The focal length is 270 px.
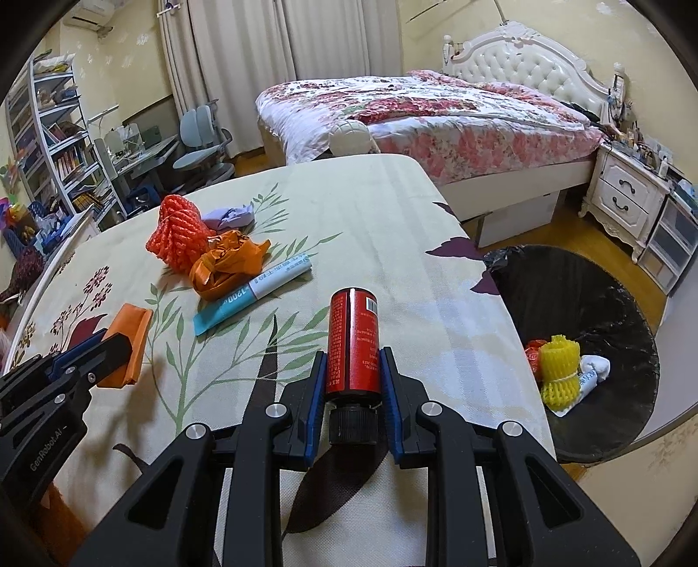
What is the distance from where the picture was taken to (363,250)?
0.668 ft

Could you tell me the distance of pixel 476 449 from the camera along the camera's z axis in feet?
0.206

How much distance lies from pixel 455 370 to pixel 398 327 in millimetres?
42

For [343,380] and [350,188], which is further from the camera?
[350,188]

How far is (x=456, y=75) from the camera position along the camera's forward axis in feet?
6.273

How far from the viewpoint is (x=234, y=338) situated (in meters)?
0.159

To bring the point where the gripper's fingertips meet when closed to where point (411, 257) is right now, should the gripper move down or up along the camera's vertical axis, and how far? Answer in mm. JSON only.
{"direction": "up", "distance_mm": 63}

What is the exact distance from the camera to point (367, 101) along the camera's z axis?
24.12 inches

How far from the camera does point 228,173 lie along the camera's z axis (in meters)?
2.053

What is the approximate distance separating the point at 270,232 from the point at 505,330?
0.682ft

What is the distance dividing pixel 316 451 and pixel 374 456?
0.048 metres

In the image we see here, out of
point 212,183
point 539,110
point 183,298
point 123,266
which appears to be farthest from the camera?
point 212,183

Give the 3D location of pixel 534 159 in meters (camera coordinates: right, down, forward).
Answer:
(0.736, -0.541, 0.797)

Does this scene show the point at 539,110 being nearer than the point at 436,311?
No

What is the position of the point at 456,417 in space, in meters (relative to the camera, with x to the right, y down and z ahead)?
(0.032, 0.038, 0.071)

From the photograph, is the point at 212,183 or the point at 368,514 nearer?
the point at 368,514

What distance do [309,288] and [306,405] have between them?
0.108 meters

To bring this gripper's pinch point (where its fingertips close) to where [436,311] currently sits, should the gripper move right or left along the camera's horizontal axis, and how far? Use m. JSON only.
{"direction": "right", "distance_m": 0.051}

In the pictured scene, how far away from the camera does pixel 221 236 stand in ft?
0.571

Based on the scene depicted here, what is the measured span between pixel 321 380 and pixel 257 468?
4.6 centimetres

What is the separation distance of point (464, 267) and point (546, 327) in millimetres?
224

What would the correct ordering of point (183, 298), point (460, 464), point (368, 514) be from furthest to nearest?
1. point (183, 298)
2. point (368, 514)
3. point (460, 464)

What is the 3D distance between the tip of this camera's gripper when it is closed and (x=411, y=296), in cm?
6.4

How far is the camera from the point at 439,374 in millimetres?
134

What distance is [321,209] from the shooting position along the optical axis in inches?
9.88

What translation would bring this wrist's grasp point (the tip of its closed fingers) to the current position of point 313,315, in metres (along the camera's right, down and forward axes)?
(-0.025, -0.023, 0.036)

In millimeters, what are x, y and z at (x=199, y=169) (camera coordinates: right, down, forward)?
(-1531, -1239, 2148)
